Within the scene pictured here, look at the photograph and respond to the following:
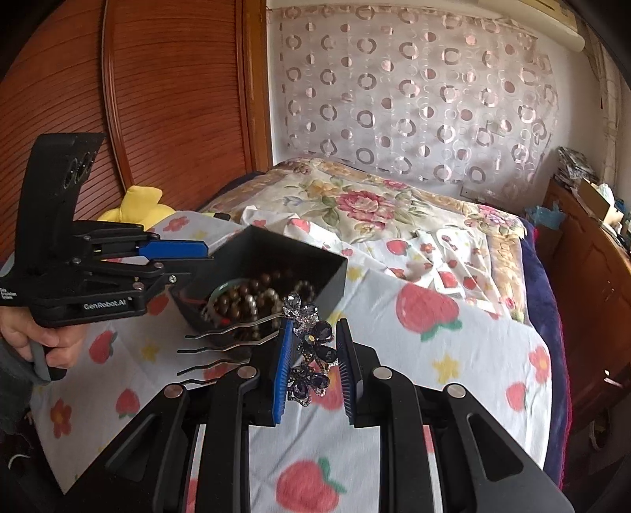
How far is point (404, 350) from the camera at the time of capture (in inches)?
8.48

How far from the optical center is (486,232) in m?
0.848

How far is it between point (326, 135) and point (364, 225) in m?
1.400

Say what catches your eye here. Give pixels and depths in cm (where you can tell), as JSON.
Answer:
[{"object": "hair comb", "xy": [311, 346], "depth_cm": 11.9}, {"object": "green bangle", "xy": [223, 288]}, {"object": "strawberry-print sheet", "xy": [465, 346], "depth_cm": 21.0}]

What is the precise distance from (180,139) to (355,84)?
1421 millimetres

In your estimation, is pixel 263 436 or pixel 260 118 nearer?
pixel 263 436

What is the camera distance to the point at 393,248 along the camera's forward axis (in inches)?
30.17

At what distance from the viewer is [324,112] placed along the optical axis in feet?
5.732

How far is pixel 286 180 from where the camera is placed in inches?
44.16

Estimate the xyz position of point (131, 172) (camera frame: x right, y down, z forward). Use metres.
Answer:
(-0.674, -0.345, 0.659)

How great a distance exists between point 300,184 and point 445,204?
0.705 metres

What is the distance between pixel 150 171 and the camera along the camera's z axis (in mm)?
741

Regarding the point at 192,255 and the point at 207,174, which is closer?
the point at 192,255

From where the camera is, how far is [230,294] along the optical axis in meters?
0.252

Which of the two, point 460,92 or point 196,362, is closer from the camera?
point 196,362

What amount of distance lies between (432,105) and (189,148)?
1.625 metres

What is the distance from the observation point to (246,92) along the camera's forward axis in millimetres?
994

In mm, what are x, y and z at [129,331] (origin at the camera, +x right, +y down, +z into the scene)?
(-225, 80, 226)
